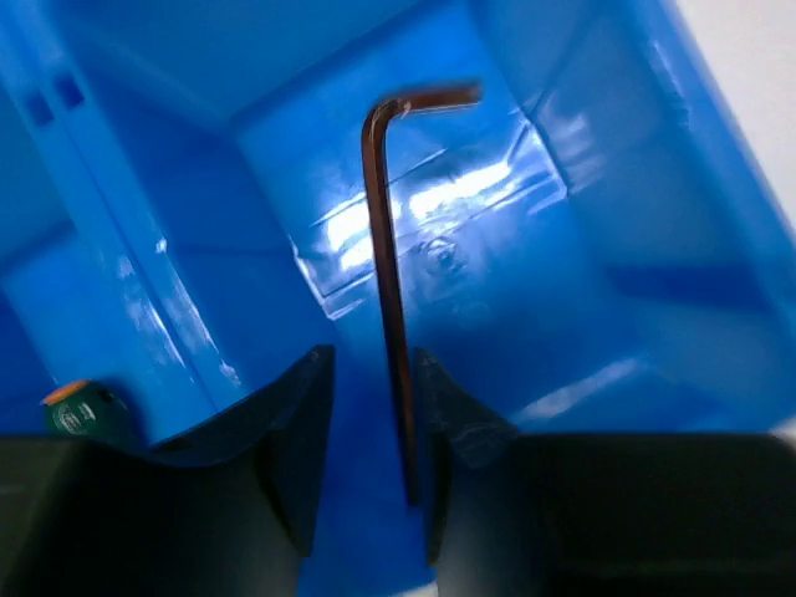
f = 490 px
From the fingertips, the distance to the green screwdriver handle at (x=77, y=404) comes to 17.6 cm.
